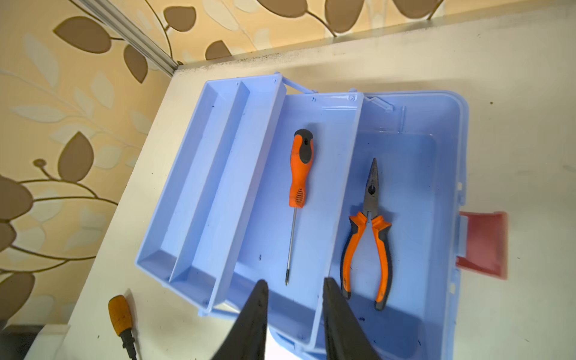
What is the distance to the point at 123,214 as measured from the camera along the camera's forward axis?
0.474m

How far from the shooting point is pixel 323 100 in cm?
23.8

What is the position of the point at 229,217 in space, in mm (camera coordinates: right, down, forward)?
(-71, 42, 218)

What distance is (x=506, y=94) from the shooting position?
0.247 m

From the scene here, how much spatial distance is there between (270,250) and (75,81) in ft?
1.979

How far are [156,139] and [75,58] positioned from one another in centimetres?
22.4

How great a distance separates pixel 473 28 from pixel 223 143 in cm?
37.9

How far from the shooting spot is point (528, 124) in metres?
0.230

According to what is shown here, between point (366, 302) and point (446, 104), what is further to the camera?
point (366, 302)

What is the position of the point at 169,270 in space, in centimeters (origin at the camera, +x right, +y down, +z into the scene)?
(-13.5, 9.6, 21.7)

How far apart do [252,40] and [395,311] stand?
21.42 inches

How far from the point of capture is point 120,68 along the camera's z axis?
1.745 ft

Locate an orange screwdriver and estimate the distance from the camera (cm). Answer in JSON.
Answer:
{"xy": [300, 168], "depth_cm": 22.2}

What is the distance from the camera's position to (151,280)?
0.380 metres

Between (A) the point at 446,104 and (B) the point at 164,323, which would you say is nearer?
(A) the point at 446,104

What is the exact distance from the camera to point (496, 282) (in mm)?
202

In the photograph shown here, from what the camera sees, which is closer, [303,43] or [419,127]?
[419,127]

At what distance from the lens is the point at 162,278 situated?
0.203 m
